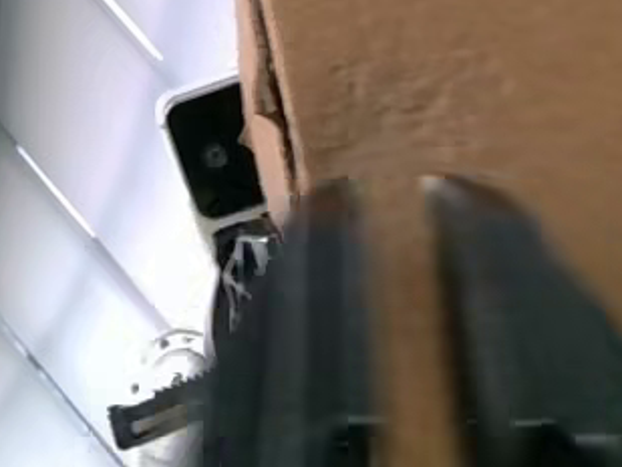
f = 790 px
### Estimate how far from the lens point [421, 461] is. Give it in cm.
9.4

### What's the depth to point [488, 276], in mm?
79

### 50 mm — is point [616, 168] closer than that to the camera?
nope

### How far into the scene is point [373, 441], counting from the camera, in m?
0.073

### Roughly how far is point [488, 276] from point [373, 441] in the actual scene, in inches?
0.8

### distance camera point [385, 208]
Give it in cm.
10.8

